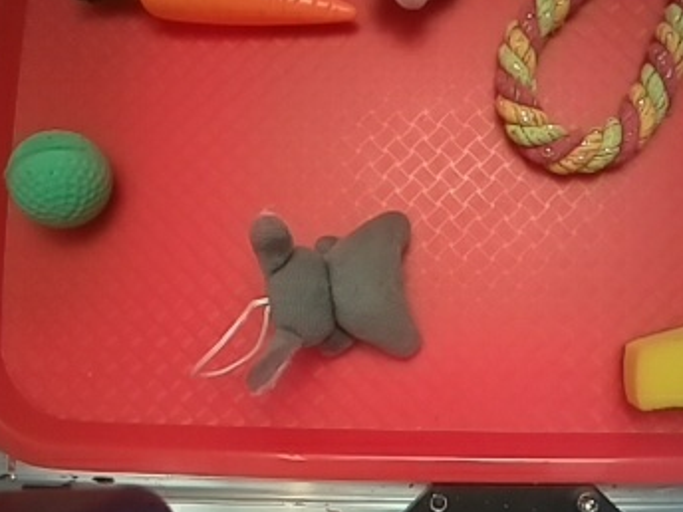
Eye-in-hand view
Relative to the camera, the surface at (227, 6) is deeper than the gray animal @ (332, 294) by 0.040 m.
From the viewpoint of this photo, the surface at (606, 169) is 0.277 m away.
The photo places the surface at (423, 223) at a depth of 0.285 m.
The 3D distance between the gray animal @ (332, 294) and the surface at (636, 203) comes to 0.138 m.
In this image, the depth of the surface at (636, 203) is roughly 0.273 m.
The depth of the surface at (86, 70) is 0.315 m.
